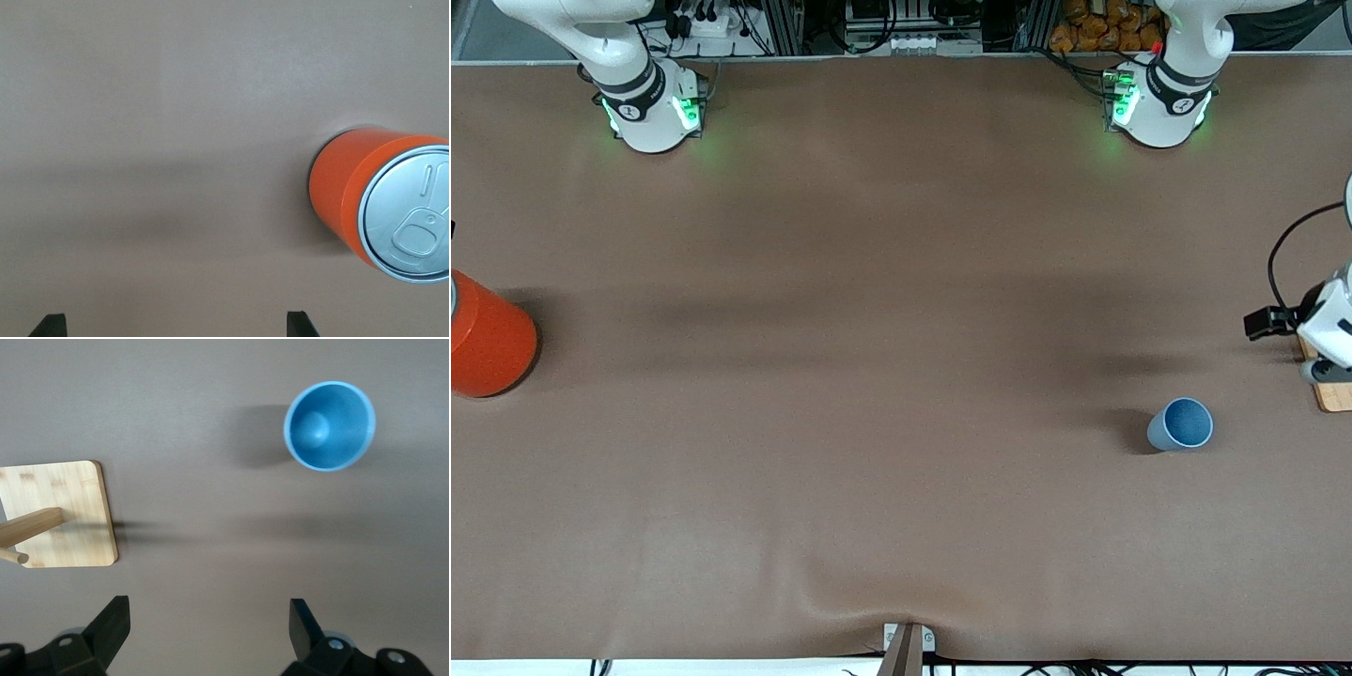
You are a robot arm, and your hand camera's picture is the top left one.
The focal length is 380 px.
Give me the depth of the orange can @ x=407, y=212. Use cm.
around 44.0 centimeters
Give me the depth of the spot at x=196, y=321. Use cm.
around 67.5 centimeters
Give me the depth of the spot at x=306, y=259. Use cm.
around 65.8 centimeters
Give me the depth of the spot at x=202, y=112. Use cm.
around 61.3 centimeters
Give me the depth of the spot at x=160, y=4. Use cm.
around 58.4 centimeters
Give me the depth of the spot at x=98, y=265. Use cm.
around 65.5 centimeters
